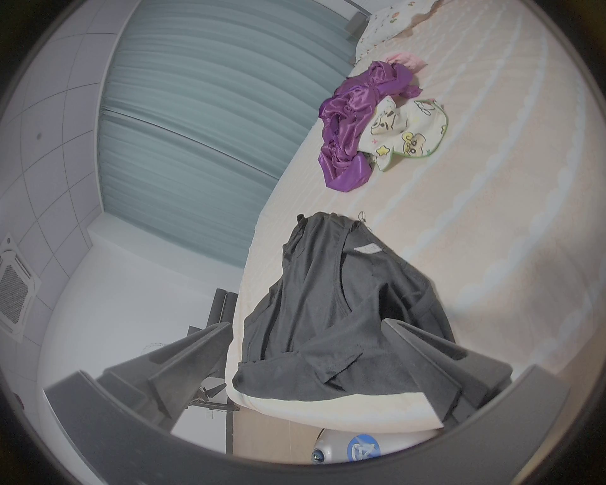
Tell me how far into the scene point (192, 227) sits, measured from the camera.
roughly 199.1cm
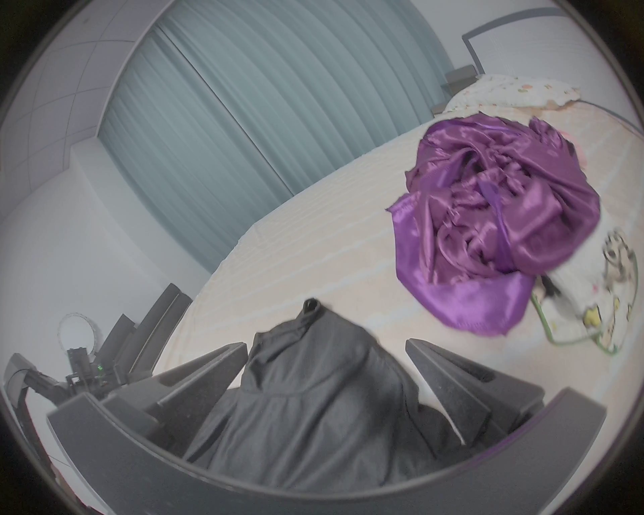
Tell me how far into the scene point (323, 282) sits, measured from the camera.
roughly 27.9cm
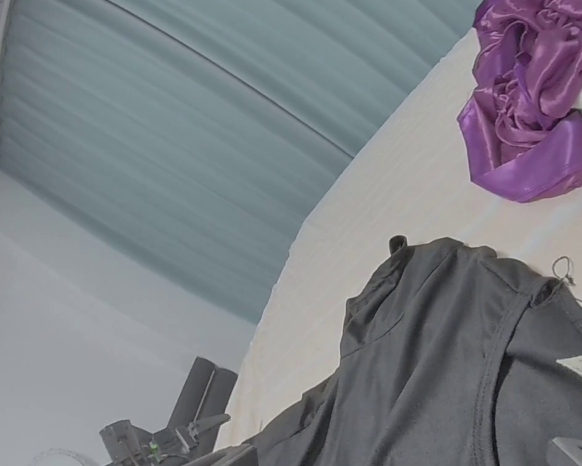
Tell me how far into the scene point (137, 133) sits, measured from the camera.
roughly 194.7cm
